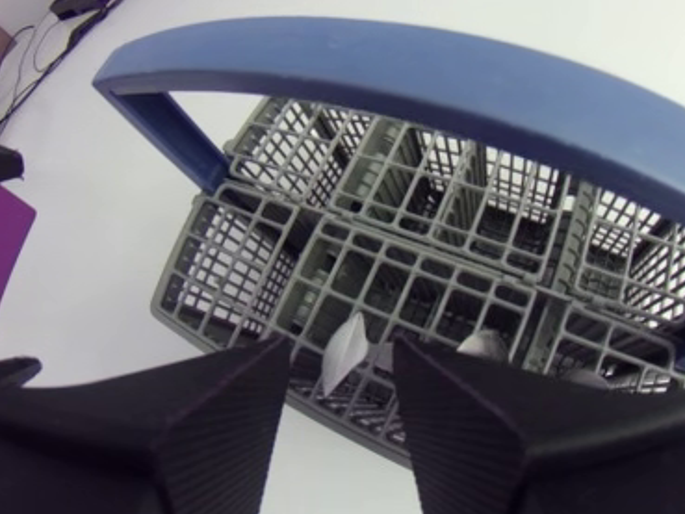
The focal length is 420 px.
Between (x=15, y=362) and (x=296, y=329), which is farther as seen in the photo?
(x=296, y=329)

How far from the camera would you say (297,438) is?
0.861 ft

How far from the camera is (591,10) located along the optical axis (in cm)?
30.0

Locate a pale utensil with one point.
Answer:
(348, 347)

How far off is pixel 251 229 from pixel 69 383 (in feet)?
1.04

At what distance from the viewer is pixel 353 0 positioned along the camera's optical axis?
0.40 metres

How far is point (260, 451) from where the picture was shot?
0.08 meters

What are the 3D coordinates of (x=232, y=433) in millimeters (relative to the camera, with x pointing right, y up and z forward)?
(-18, -29, 64)

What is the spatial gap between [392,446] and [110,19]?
841mm

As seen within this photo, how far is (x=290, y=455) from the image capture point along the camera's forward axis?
0.853 feet

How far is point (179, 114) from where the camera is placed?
151 mm

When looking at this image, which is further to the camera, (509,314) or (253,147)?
(253,147)

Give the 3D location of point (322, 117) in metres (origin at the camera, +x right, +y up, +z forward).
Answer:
(-0.010, 0.067, 0.197)

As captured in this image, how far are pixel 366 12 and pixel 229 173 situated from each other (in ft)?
0.96

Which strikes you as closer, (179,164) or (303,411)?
(303,411)

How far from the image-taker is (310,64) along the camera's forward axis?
6.6cm

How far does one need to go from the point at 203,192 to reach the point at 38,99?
0.72m

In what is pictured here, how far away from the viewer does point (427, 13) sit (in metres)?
0.36
